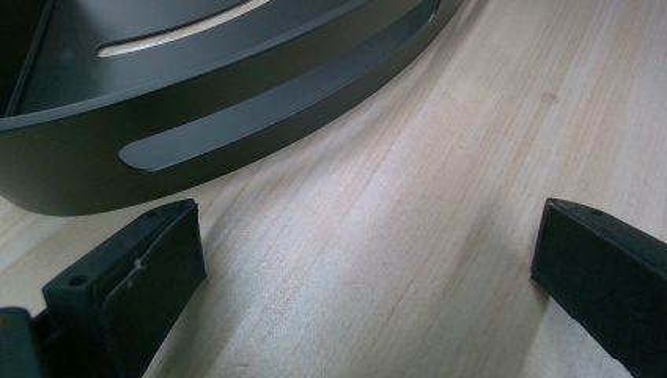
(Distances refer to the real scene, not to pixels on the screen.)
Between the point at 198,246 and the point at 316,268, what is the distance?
0.109 ft

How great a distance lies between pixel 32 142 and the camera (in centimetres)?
7.4

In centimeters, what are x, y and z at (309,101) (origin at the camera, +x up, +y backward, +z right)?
(3.1, -12.1, -0.9)

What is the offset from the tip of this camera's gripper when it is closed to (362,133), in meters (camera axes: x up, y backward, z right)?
(0.027, -0.006, 0.000)

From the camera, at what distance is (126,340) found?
58 millimetres

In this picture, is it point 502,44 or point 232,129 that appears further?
point 502,44

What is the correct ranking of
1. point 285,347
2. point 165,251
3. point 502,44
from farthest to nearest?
point 502,44, point 285,347, point 165,251

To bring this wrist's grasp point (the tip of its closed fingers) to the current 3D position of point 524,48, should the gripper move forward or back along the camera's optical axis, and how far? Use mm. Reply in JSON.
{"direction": "forward", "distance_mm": 24}

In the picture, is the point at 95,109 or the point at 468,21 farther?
the point at 468,21

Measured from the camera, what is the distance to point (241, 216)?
0.105m

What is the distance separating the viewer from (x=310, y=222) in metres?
0.104

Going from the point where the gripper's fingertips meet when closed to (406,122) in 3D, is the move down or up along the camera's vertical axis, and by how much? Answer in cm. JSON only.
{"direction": "up", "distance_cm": 3.1}

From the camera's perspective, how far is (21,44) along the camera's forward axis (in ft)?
0.418

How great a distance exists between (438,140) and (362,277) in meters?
0.054

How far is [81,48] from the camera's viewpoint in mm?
133

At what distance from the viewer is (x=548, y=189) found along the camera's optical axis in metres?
0.110

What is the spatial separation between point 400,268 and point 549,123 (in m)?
0.078

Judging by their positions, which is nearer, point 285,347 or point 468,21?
point 285,347

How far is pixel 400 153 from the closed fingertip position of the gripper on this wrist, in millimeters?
23

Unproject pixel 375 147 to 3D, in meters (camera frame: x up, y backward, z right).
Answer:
(0.014, -0.117, 0.014)

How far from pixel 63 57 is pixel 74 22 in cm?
1.9

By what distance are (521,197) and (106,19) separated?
6.81 inches

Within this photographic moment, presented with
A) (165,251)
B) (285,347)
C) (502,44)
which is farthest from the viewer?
(502,44)

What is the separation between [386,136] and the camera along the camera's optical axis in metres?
0.119

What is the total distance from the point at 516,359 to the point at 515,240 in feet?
0.109

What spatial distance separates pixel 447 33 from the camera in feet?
0.463

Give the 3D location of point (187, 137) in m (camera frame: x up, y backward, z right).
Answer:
(0.017, -0.114, -0.049)
